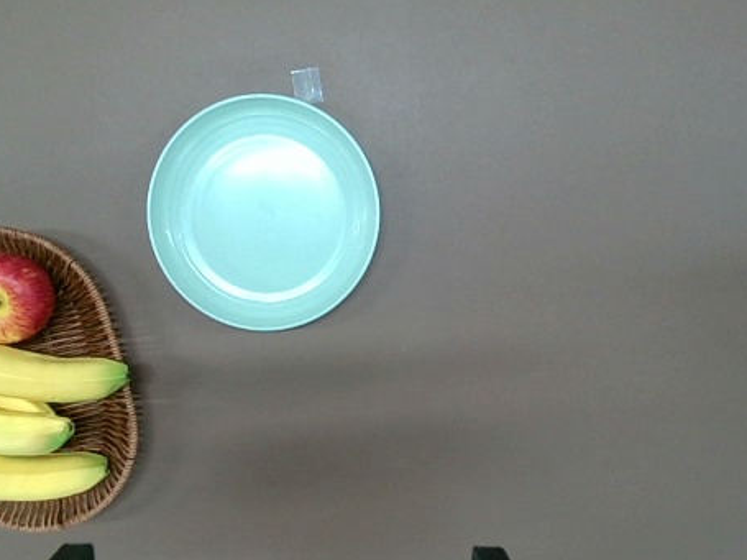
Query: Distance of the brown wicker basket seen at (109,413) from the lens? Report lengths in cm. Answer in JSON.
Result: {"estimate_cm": 57.6}
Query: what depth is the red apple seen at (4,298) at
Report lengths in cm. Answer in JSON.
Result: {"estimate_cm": 51.0}
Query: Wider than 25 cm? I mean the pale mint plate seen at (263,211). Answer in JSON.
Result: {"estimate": false}
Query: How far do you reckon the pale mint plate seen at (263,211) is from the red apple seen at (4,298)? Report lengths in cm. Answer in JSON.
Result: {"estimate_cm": 22.3}
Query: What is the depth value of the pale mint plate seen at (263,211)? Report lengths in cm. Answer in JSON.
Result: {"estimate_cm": 55.3}
